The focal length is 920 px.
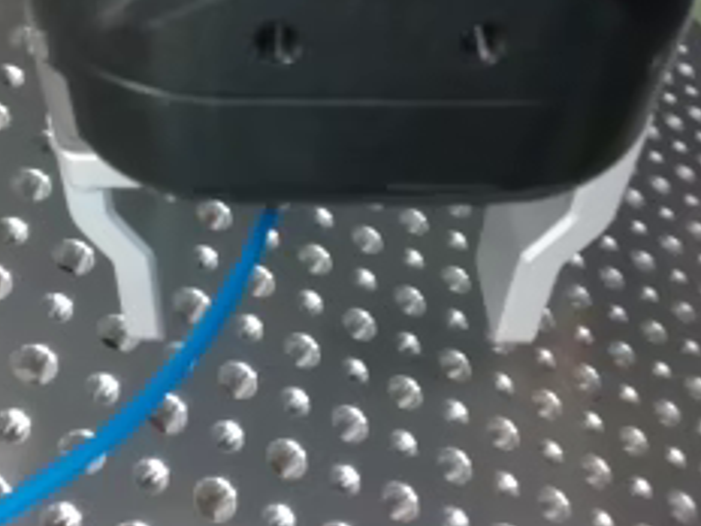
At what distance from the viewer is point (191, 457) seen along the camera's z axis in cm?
18.6

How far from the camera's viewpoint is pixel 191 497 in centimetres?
18.1

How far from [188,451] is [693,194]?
9.26 inches

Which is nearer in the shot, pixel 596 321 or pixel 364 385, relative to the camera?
pixel 364 385

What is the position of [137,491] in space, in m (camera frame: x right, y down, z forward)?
(-0.041, 0.044, 0.176)

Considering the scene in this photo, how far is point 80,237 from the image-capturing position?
0.199 meters

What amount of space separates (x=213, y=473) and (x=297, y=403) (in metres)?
0.031

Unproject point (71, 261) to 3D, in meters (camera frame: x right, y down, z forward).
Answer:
(-0.061, 0.000, 0.197)

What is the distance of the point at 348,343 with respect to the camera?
0.734 ft

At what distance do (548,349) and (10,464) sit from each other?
0.500 feet

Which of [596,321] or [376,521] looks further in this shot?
[596,321]

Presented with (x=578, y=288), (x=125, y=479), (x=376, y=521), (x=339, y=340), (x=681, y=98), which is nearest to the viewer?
(x=125, y=479)

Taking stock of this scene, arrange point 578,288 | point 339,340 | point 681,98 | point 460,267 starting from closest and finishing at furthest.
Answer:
point 339,340
point 460,267
point 578,288
point 681,98

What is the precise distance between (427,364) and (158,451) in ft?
0.256

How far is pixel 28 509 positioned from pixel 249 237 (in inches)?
3.21

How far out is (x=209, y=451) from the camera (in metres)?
0.189

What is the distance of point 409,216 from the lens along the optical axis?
25.9 cm

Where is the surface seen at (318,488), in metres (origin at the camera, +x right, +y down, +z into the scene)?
(-0.007, 0.048, 0.198)

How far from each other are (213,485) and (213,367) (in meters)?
0.027

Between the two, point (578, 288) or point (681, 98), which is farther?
point (681, 98)

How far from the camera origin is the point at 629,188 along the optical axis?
0.330m

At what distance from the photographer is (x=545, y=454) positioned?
0.803ft

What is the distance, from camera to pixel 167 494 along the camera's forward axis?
0.587 feet
